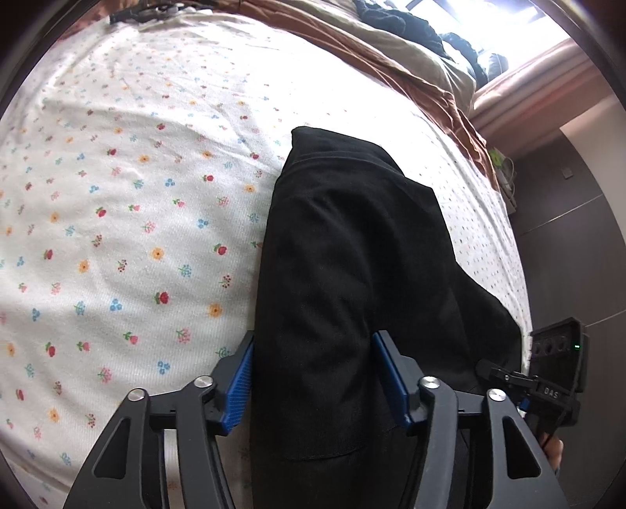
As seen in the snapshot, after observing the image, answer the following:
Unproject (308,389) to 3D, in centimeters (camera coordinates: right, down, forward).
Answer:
(-0.2, 4.7, 9.0)

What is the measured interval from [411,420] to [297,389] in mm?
47

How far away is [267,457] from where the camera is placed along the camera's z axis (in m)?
0.083

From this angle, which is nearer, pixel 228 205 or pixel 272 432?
pixel 272 432

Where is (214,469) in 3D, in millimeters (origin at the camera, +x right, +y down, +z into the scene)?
(-25, 48, 41)

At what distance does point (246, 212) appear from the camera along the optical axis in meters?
0.151

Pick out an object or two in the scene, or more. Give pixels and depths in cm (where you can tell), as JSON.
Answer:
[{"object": "black garment", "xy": [352, 274], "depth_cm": 11.8}, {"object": "floral bedsheet", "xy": [137, 235], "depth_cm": 10.8}, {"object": "rumpled brown blanket", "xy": [391, 59]}]

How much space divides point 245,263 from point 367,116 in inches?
11.90

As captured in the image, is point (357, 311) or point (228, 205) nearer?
point (357, 311)

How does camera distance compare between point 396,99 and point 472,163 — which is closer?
point 396,99

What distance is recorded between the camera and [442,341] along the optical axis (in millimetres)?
155

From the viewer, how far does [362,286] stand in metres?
0.119

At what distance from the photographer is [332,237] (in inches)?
4.65

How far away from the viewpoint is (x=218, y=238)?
0.136 m

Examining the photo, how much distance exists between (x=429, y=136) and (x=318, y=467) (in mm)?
557

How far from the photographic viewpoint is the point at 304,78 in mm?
254

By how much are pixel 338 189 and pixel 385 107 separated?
34.7cm

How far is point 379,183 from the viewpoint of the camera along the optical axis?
0.468ft
